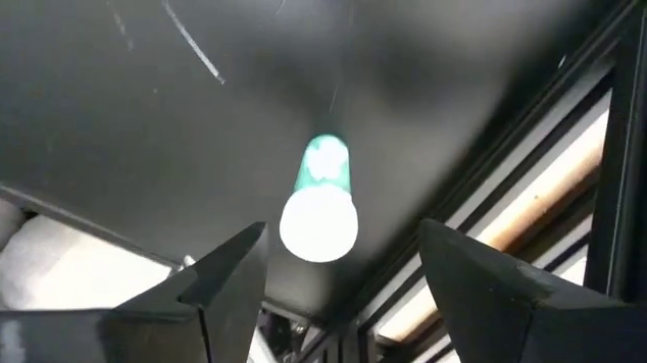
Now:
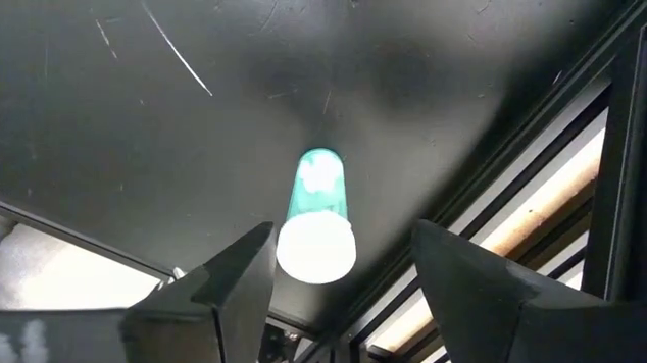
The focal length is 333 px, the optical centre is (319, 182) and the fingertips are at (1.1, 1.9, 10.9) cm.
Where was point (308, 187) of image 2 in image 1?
[313, 172]
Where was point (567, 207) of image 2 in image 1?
[573, 192]
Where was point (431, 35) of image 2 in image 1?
[434, 30]
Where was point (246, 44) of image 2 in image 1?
[258, 35]
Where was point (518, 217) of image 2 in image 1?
[523, 203]
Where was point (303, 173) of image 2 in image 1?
[309, 159]
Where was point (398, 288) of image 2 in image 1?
[406, 273]
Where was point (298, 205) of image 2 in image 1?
[303, 186]
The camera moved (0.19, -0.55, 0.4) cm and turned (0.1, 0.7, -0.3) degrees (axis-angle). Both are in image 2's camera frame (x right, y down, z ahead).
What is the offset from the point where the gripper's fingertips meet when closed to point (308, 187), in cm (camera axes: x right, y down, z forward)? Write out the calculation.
In image 1: (313, 172)
Lens distortion: small
Without the rotation = (313, 172) rotated by (-0.1, -0.7, 0.3) degrees = (309, 173)
Shift in y = 173 - 187 = -14 px
Pixels from centre = 173 - 182 = -9 px
Depth = (focal length * move down - pixels from centre * move ahead) / shift = (333 * (-0.55) - (-9) * 0.4) / (-14) = (-183.15 - (-3.6)) / (-14) = -179.55 / (-14) = 12.8 cm
Right of the camera = (x - centre x) * depth / focal length = (308 - 319) * 12.8 / 333 = -0.4 cm
Down from the camera = (y - centre y) * depth / focal length = (187 - 182) * 12.8 / 333 = 0.2 cm
Offset = (right, down, depth) - fingertips = (-0.4, 0.2, 12.8) - (1.1, 1.9, 10.9) = (-1.5, -1.7, 1.9) cm
If I closed now, would that point be between the fingertips? no
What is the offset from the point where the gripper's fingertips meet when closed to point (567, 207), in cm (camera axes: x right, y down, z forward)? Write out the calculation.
In image 1: (573, 192)
Lens distortion: small
Without the rotation = (573, 192) rotated by (-0.1, -0.7, 0.3) degrees = (567, 194)
Shift in y = 194 - 207 = -13 px
Pixels from centre = 194 - 182 = 12 px
Depth = (focal length * move down - pixels from centre * move ahead) / shift = (333 * (-0.55) - 12 * 0.4) / (-13) = (-183.15 - 4.8) / (-13) = -187.95 / (-13) = 14.5 cm
Right of the camera ≈ 11.0 cm
Down from the camera ≈ 1.1 cm
Offset = (right, down, depth) - fingertips = (11.0, 1.1, 14.5) - (1.1, 1.9, 10.9) = (9.9, -0.8, 3.6) cm
If I closed now, would that point be between the fingertips? no
